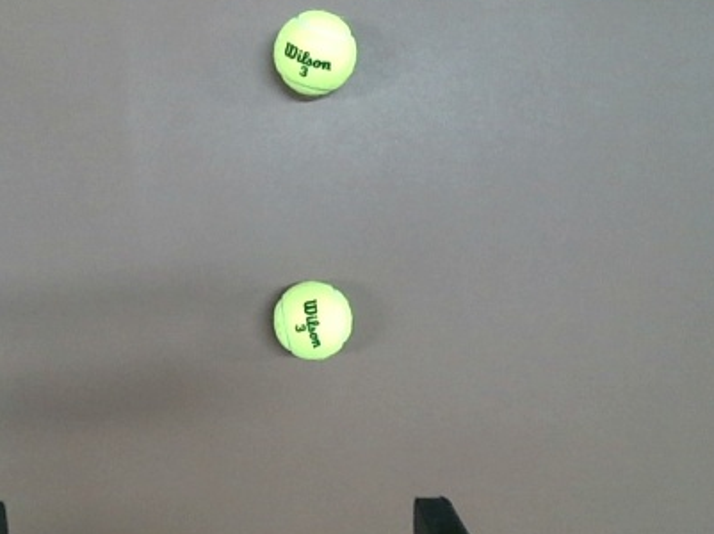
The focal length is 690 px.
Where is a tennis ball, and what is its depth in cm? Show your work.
Location: (314, 52)
Endpoints: (314, 11), (314, 95)
Apparent span = 95 - 11 = 84 px
Physical span ≈ 6.7 cm
Depth = focal length * physical span / apparent span = 690 * 6.7 / 84 = 55.0 cm
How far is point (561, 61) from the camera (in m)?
0.617
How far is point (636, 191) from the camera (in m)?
0.632
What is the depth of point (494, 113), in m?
0.623
